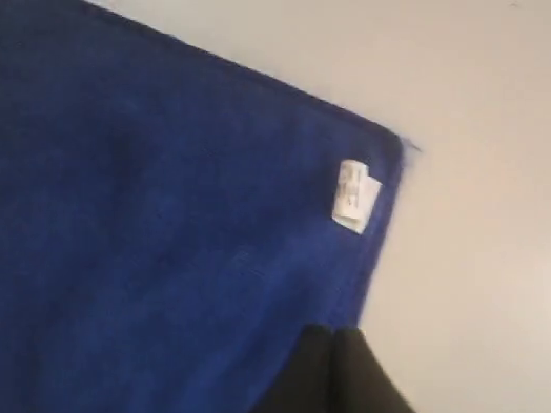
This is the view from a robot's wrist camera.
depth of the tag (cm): 22.9
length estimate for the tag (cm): 3.0
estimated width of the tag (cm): 1.8
